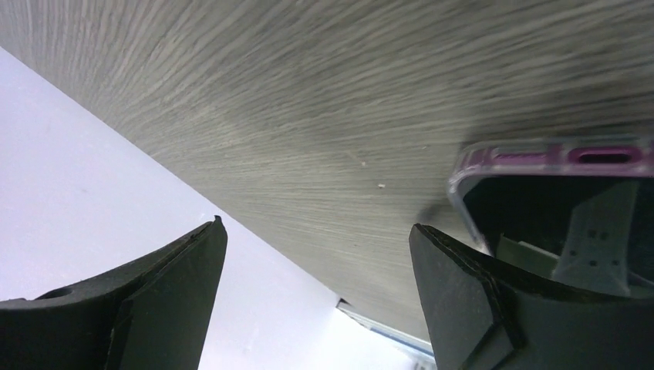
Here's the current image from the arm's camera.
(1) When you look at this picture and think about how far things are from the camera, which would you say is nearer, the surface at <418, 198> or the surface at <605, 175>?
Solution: surface at <605, 175>
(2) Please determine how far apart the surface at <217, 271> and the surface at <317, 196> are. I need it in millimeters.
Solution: 71
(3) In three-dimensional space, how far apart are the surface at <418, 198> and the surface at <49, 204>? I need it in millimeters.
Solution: 339
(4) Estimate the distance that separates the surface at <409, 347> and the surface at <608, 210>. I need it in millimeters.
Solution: 503
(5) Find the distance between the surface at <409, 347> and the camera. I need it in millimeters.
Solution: 511
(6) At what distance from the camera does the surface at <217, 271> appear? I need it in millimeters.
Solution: 135
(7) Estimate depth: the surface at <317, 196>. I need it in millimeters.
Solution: 187
